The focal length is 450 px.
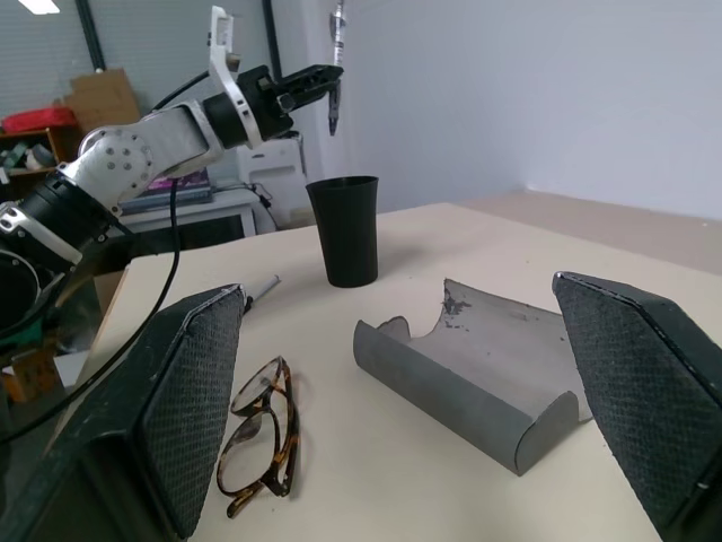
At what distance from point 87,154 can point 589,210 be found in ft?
2.252

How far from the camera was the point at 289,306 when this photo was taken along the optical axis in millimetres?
470

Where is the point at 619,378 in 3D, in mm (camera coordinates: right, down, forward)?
(46, 19, 77)

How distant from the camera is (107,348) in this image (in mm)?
423

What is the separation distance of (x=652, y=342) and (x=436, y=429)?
0.717 ft

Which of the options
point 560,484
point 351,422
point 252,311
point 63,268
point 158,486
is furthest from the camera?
point 252,311

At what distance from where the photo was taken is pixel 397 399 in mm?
302

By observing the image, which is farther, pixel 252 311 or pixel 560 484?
pixel 252 311

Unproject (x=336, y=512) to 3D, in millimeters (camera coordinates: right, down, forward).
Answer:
(-9, 121, 221)

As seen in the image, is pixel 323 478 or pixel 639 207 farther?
pixel 639 207

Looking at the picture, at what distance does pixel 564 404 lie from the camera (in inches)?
9.52

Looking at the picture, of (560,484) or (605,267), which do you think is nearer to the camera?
(560,484)

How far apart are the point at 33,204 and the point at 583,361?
15.46 inches

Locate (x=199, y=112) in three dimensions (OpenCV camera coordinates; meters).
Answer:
(-0.136, -0.137, 0.386)

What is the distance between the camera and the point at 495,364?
0.323 m

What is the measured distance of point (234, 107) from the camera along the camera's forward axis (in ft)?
1.272

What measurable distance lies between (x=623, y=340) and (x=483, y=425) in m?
0.185

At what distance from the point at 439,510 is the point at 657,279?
0.356 meters

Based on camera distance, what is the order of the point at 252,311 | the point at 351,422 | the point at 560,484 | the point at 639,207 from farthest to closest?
the point at 639,207 > the point at 252,311 > the point at 351,422 > the point at 560,484

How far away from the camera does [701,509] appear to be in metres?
0.061

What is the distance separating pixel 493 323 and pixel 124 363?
0.312 metres

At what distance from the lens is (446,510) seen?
21.4 cm

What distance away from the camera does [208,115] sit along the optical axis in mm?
390
